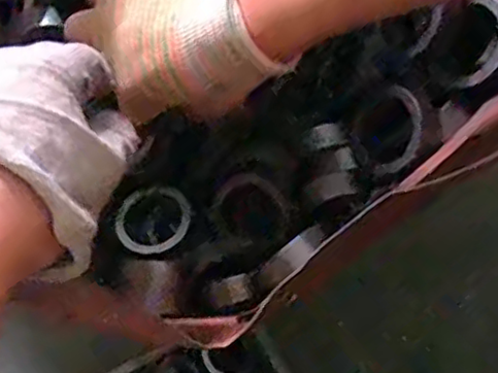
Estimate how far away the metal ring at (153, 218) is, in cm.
45.9
